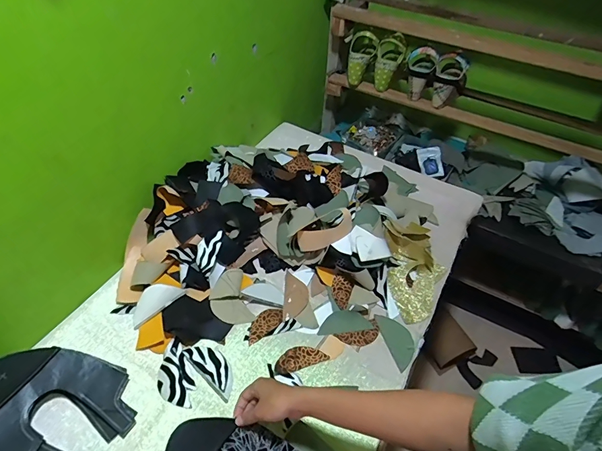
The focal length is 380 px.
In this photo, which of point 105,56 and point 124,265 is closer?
point 105,56

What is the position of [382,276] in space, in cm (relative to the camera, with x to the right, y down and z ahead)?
(17.1, 10.8, 78.9)

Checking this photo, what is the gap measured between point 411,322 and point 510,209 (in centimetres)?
56.9

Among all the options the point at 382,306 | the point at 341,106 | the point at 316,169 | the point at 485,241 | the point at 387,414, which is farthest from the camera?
the point at 341,106

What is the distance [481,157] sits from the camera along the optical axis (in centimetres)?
118.4

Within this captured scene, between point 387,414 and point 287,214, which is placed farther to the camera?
point 287,214

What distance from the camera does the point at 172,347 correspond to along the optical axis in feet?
2.208

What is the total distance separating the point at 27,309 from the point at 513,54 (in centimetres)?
107.2

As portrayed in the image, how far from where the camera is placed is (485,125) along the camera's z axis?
1003mm

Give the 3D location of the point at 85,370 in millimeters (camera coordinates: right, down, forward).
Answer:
(-356, 239, 619)

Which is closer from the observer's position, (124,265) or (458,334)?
(124,265)

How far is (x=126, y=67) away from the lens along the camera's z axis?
23.80 inches

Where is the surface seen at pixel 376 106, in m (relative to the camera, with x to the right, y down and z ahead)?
(0.284, -0.453, 1.420)

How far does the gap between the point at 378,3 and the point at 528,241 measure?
784mm

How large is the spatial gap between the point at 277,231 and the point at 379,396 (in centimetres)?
41.8

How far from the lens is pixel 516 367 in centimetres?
144.9

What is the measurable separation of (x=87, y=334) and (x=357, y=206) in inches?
23.14

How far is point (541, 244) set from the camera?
3.359 ft

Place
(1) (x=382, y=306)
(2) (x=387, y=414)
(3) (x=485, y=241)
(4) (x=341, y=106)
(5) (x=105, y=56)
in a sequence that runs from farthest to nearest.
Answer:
(4) (x=341, y=106), (3) (x=485, y=241), (1) (x=382, y=306), (5) (x=105, y=56), (2) (x=387, y=414)

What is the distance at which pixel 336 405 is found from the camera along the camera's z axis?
0.479 m

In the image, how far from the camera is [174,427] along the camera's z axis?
59.6cm

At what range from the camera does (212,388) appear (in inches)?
25.05

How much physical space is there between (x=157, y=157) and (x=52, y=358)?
15.65 inches
